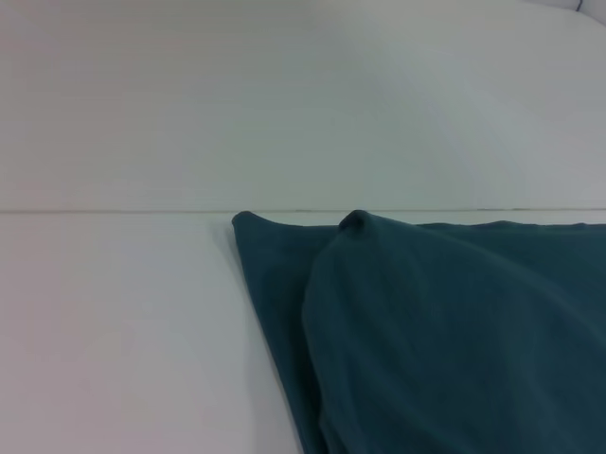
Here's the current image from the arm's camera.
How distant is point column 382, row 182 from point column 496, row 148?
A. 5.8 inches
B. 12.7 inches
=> A
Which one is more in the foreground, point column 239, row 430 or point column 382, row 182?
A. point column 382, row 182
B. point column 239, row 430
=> B
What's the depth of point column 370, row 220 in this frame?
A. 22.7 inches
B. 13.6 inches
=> B
